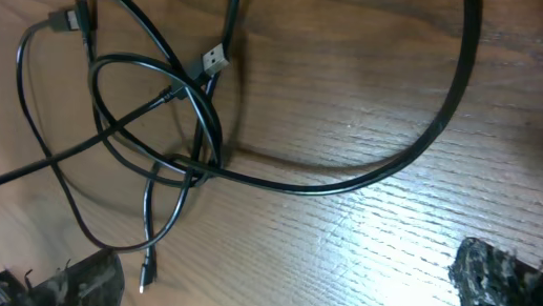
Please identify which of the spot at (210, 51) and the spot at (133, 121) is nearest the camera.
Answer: Pretty sure it's the spot at (210, 51).
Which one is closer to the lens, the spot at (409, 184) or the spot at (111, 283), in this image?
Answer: The spot at (111, 283) sits closer.
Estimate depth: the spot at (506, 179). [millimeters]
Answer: It's 116 millimetres away.
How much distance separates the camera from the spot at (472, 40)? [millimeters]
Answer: Roughly 113 millimetres.
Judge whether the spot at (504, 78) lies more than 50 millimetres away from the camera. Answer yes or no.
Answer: yes
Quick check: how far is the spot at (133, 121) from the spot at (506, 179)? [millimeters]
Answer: 220 millimetres or so.
